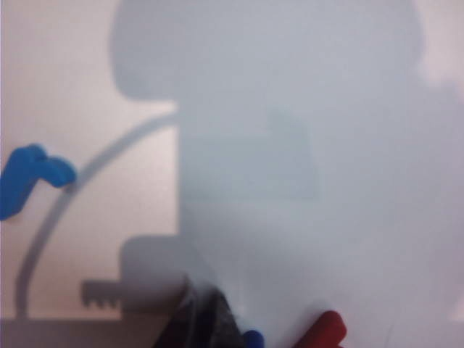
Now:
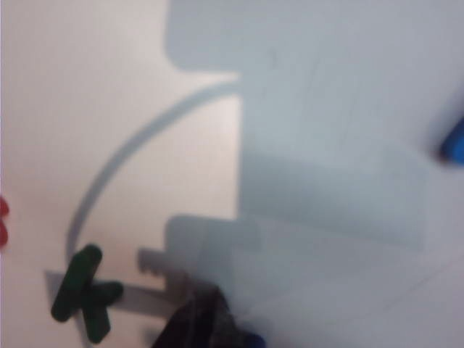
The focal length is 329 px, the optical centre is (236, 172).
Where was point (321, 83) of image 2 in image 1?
out of view
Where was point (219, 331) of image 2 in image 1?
on the gripper
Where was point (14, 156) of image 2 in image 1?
out of view
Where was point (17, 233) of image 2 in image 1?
out of view
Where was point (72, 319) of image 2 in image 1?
out of view
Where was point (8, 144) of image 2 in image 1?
out of view
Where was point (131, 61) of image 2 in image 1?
out of view
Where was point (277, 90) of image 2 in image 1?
out of view
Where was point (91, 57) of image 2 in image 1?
out of view
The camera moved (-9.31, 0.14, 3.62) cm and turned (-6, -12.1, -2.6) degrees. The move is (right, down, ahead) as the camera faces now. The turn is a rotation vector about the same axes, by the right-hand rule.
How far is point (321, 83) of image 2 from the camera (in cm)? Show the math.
Same point in image 1: out of view, so can't triangulate
Depth ≈ 7.5 cm
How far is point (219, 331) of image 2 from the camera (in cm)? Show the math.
Same point in image 1: it moves with the camera, so can't triangulate
Depth ≈ 8.0 cm
